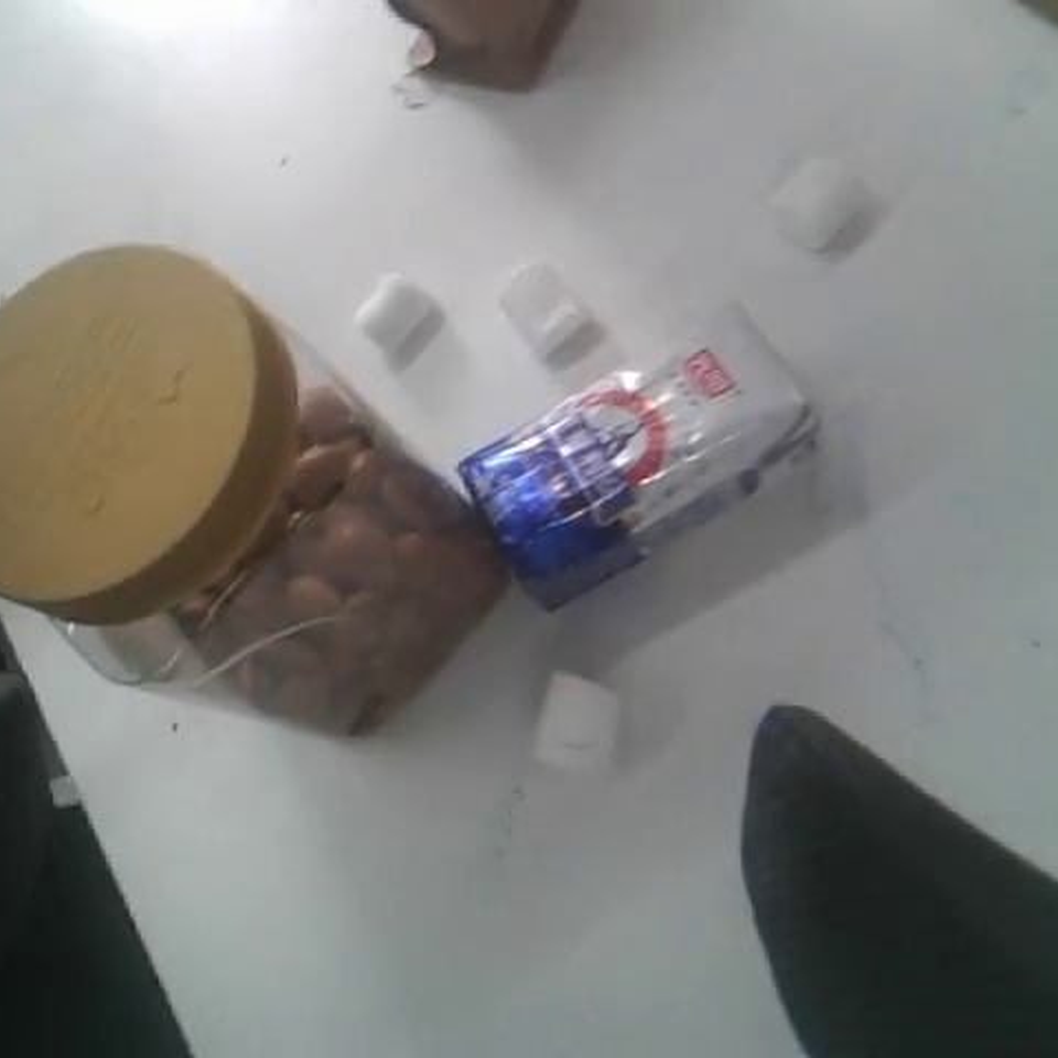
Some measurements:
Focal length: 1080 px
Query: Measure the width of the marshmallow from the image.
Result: About 25 mm.
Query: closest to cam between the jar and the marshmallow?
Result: The jar.
